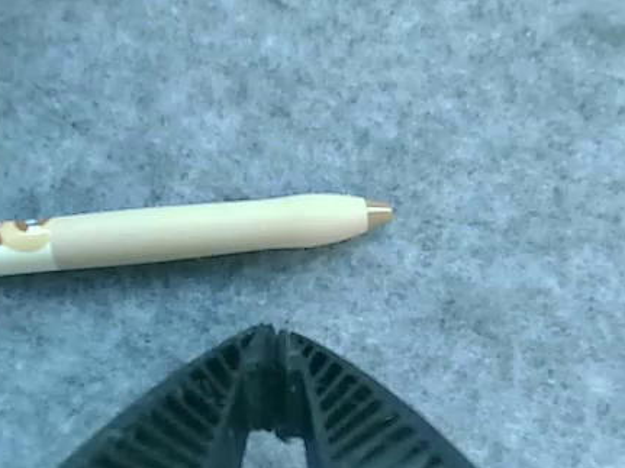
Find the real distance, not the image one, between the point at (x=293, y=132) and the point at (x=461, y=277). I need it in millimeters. 49 millimeters.
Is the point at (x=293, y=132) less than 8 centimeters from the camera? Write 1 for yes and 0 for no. 0
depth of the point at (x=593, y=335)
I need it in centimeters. 14.4 centimeters.
